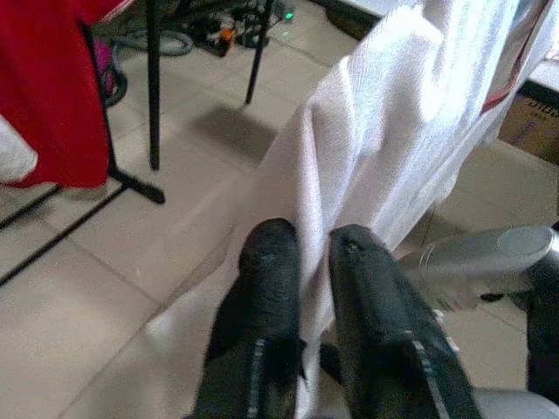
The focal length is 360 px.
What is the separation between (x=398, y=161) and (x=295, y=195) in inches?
1.35

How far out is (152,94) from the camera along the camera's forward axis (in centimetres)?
92.7

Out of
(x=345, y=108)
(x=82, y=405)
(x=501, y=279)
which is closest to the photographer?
(x=345, y=108)

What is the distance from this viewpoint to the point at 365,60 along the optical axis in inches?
3.64

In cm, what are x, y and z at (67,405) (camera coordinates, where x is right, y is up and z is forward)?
(-44.2, -40.0, 71.8)

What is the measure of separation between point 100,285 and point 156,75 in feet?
1.809

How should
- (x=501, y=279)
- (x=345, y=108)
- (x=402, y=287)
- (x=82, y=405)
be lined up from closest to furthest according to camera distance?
1. (x=402, y=287)
2. (x=345, y=108)
3. (x=501, y=279)
4. (x=82, y=405)

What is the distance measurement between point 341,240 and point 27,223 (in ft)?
3.568

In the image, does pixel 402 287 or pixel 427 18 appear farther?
pixel 427 18

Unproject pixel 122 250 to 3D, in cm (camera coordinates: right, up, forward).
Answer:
(-43.0, -10.6, 94.1)

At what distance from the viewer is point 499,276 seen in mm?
395

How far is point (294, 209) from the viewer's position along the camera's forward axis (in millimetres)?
90

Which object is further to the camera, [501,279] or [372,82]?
[501,279]

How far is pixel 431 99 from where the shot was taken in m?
0.099

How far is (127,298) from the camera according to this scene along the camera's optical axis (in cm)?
86.8

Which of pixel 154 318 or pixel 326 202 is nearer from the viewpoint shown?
pixel 326 202

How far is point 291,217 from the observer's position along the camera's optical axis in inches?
3.57

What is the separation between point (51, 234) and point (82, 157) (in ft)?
0.813

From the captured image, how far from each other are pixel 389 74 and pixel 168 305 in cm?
89.4

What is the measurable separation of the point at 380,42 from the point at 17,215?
3.636 ft

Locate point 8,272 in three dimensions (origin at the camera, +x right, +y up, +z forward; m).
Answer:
(-0.659, -0.148, 0.837)

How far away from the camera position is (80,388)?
2.428 feet

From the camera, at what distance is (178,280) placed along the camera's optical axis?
923mm
